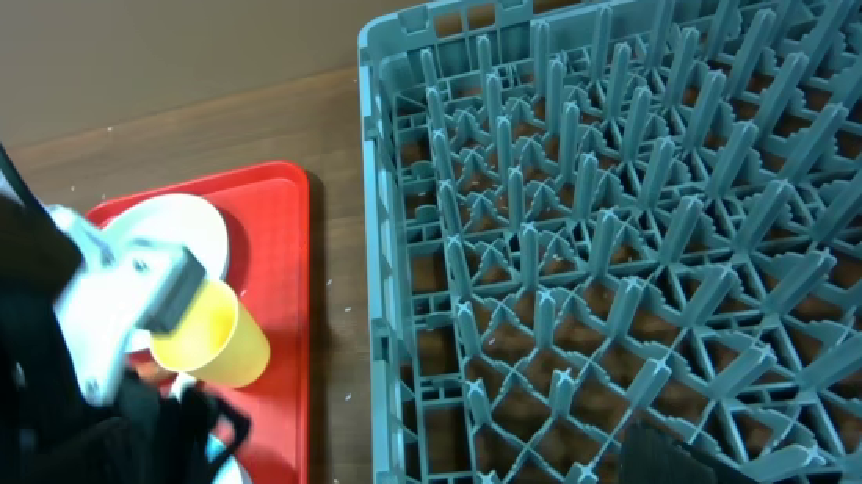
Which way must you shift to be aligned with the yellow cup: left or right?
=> Left.
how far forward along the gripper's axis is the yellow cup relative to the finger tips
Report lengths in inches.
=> Roughly 9.8 inches.
